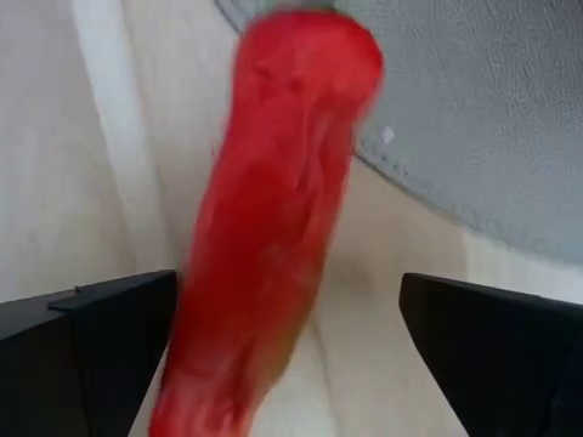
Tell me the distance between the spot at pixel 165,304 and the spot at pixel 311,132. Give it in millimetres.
54 mm.
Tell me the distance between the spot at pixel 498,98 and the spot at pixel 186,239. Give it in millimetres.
97 mm.
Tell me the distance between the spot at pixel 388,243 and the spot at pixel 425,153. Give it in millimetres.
28 mm.
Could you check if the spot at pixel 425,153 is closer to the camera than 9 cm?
No.
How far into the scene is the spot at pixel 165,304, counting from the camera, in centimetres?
9.4 cm.
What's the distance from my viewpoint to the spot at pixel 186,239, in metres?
0.110 m.
